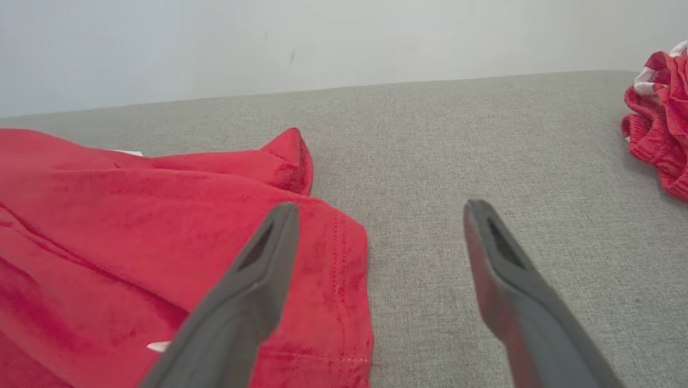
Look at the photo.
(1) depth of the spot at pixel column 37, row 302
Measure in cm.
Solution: 21.0 centimetres.
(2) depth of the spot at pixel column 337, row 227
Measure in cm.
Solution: 22.3 centimetres.
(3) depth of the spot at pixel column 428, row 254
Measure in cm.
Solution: 23.0 centimetres.
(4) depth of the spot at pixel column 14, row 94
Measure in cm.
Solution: 71.3 centimetres.
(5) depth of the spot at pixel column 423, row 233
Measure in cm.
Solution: 24.3 centimetres.
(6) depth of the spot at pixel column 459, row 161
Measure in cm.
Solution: 30.0 centimetres.
